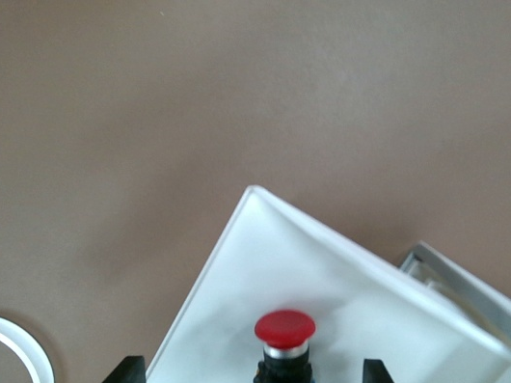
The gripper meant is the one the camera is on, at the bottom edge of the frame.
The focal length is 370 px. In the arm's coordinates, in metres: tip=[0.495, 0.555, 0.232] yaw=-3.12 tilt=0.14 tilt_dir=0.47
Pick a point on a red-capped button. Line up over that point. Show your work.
Red-capped button: pixel (284, 328)
Spot straight below the gripper: (282, 294)
Offset right in the picture ~ 0.004 m
Offset up in the picture ~ -0.014 m
Picture right, in the arm's axes = (cos(yaw), sin(yaw)) = (cos(-3.12), sin(-3.12)) = (-1.000, -0.022)
Picture up, in the arm's axes = (-sin(yaw), cos(yaw)) = (0.022, -1.000)
Move = offset right * picture right + offset up * picture up = 0.004 * (-1.000, -0.022) + (-0.014) * (0.022, -1.000) = (-0.004, 0.014) m
Target = tip + move = (0.495, 0.555) + (-0.004, 0.014) = (0.491, 0.569) m
Distance to move = sqrt((-0.004)**2 + 0.014**2) = 0.015 m
Lined up to begin with (within 0.02 m)? 0.015 < 0.02, so yes
